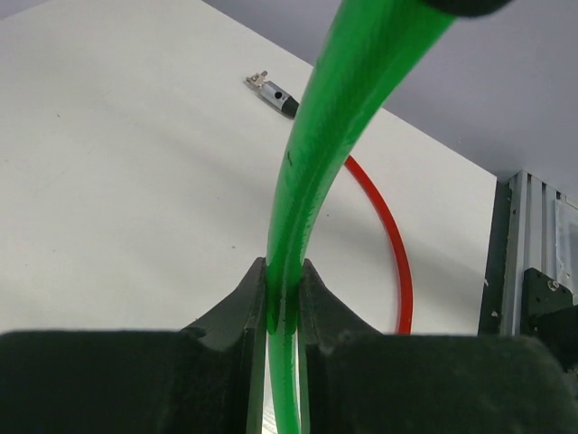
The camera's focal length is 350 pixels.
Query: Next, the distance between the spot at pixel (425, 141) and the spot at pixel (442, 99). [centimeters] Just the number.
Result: 8.2
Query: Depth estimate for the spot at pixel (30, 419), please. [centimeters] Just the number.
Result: 3.0
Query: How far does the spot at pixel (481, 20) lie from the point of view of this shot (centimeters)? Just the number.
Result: 48.9
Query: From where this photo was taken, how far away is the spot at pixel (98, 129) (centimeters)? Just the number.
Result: 39.2
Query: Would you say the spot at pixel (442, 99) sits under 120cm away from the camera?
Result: yes
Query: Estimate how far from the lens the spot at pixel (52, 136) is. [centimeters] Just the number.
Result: 37.0
